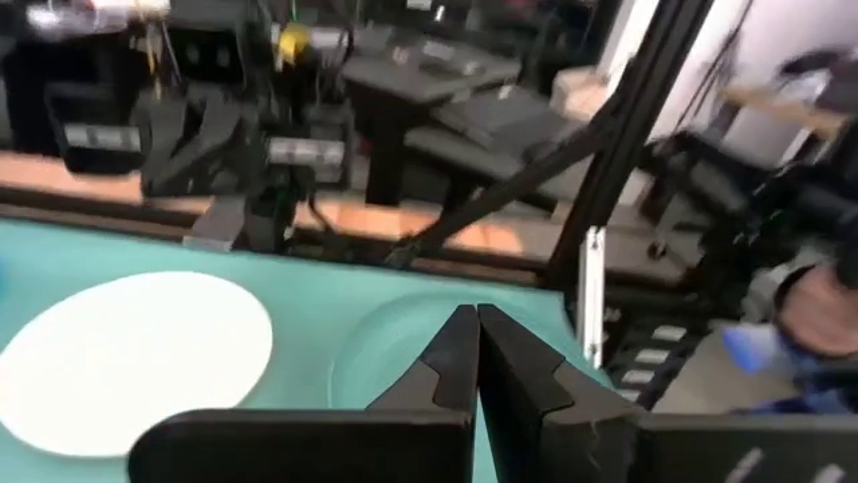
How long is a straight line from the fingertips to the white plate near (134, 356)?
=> Estimated at 35.7 cm.
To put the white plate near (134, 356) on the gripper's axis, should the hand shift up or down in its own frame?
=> It's down in the gripper's frame.
